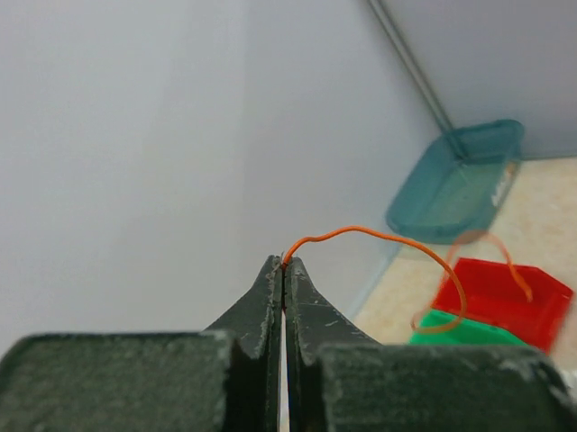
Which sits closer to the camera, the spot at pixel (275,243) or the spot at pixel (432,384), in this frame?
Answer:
The spot at pixel (432,384)
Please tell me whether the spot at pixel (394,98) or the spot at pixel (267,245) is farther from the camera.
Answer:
The spot at pixel (394,98)
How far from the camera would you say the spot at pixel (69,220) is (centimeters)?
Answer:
About 61.7 cm
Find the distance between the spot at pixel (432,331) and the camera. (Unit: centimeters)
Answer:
About 66.2 cm
